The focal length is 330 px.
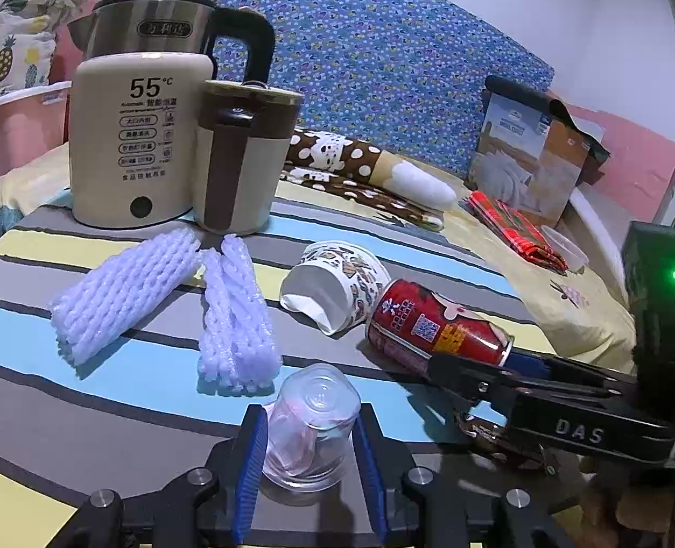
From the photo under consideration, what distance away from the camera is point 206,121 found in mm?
236

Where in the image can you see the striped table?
(20, 252)

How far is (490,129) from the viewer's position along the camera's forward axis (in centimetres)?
127.4

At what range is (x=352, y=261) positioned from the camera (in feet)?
0.804

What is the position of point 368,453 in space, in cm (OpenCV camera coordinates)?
(1.0, 5.2, 8.6)

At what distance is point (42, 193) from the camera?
1.257ft

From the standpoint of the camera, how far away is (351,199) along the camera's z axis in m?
0.715

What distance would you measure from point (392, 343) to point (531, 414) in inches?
3.84

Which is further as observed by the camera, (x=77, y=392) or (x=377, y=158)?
(x=377, y=158)

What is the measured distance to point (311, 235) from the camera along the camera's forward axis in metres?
0.335

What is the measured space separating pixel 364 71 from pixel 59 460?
57.75 inches

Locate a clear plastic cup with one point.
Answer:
(316, 429)

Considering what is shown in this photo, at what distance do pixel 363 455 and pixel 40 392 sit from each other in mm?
162

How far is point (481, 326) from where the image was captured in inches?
7.20

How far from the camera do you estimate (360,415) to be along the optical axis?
0.350 ft

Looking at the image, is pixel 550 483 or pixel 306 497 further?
pixel 550 483

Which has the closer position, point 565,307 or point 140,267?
point 140,267

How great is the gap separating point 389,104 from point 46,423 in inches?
58.49

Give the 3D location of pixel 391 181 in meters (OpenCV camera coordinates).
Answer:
(0.119, -0.207, 0.712)
